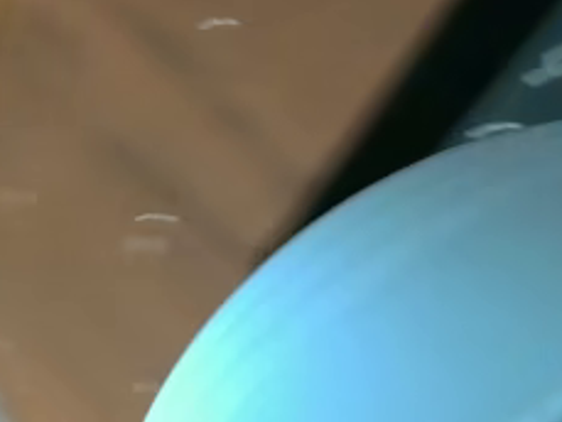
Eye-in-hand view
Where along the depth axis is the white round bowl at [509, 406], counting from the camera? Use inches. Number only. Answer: 2.3
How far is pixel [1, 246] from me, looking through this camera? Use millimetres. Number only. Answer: 482
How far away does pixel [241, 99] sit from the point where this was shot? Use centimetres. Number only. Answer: 35.9
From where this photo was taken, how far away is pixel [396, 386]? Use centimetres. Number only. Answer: 6.3
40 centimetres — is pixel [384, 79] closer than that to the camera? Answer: Yes.
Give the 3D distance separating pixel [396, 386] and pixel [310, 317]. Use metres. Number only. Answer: 0.012
